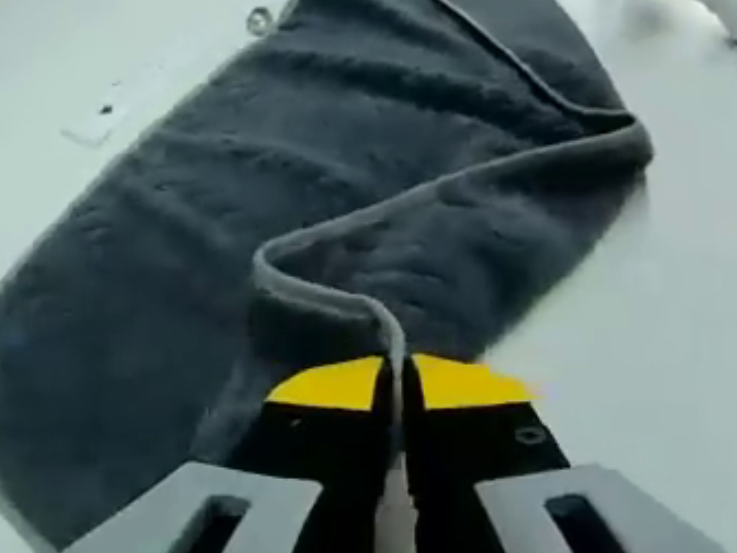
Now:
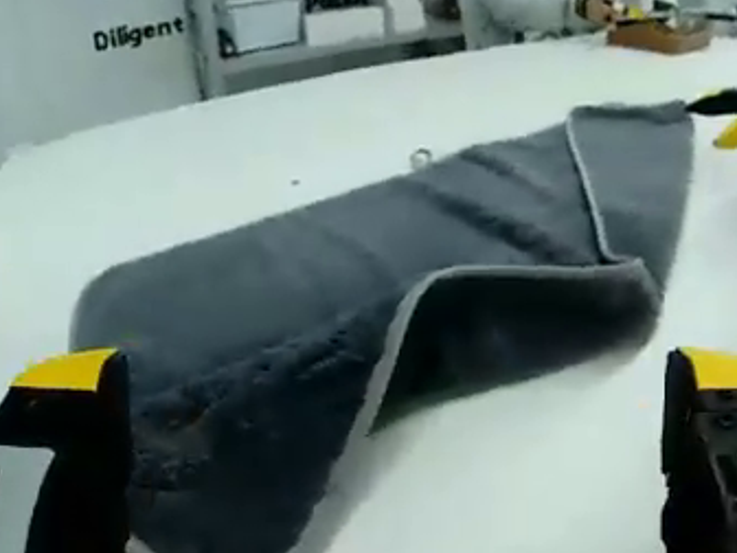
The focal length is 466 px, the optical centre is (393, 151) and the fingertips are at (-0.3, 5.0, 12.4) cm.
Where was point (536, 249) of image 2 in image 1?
[495, 112]
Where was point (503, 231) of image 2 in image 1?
[451, 98]
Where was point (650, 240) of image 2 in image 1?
[595, 85]
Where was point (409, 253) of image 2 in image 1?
[360, 154]
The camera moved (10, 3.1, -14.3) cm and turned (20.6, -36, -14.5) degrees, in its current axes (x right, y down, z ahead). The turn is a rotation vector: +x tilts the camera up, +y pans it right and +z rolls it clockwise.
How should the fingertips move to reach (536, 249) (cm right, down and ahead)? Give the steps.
In image 1: (495, 112)
Lens distortion: small
Corrected for the turn = (495, 112) rotated by (-20.6, 36, 14.5) degrees = (923, 408)
Shift in x = 923 - 536 = 387 px
Pixels from centre = 923 - 393 = 530 px
Depth = (focal length · move right - pixels from centre · move ahead) / shift = (466 · 10 - 530 · (-14.3)) / 387 = (4660 - (-7579)) / 387 = 12239 / 387 = 31.6 cm
Right of the camera ≈ 10.1 cm
Down from the camera ≈ 6.9 cm
Offset = (right, down, depth) - fingertips = (10.1, 6.9, 31.6) - (-0.3, 5.0, 12.4) = (10.4, 1.9, 19.2) cm
If I closed now, would that point be between the fingertips? no
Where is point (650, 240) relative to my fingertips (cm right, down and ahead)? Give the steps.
In image 1: (595, 85)
Lens distortion: large, but it has little effect on this depth
Corrected for the turn = (595, 85) rotated by (-20.6, 36, 14.5) degrees = (1209, 442)
Shift in x = 1209 - 650 = 559 px
Pixels from centre = 1209 - 393 = 816 px
Depth = (focal length · move right - pixels from centre · move ahead) / shift = (466 · 10 - 816 · (-14.3)) / 559 = (4660 - (-11668.8)) / 559 = 16328.8 / 559 = 29.2 cm
Right of the camera ≈ 18.3 cm
Down from the camera ≈ 6.3 cm
Offset = (right, down, depth) - fingertips = (18.3, 6.3, 29.2) - (-0.3, 5.0, 12.4) = (18.6, 1.3, 16.8) cm
If I closed now, would that point be between the fingertips? no
